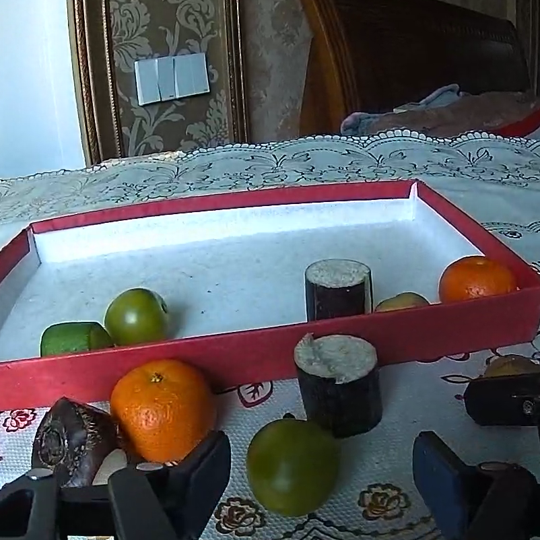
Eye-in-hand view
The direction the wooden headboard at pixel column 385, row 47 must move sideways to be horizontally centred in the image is left.
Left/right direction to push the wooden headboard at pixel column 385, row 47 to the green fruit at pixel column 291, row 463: left.
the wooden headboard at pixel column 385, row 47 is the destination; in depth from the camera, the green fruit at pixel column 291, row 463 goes farther
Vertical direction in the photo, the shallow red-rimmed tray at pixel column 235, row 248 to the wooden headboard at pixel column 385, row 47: up.
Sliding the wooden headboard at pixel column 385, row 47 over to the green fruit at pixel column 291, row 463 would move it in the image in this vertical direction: down.
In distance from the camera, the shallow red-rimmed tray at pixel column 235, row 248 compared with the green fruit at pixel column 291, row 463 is farther.
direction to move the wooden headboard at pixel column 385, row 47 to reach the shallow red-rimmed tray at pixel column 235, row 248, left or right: left
